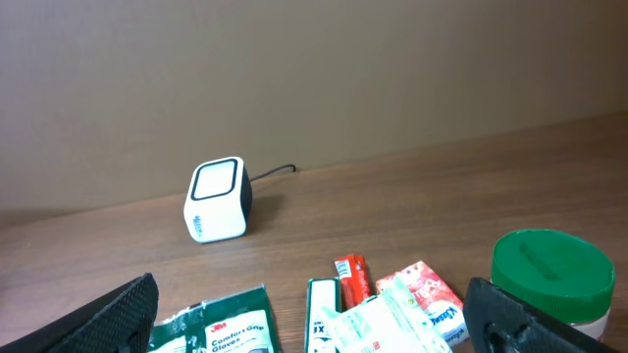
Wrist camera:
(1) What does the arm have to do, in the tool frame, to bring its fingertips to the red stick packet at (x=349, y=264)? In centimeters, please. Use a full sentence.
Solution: It's 4.2 centimetres right, 16.7 centimetres down and 21.1 centimetres forward in the gripper's frame.
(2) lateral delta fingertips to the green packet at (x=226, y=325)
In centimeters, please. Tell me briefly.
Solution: Just about 8.5 centimetres left.
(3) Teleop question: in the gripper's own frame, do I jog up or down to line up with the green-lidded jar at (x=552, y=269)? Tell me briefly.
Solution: It's down.
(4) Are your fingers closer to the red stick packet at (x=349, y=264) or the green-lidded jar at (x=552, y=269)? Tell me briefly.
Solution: The green-lidded jar is nearest.
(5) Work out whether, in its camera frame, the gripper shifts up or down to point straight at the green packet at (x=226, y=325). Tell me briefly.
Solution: Move the hand down.
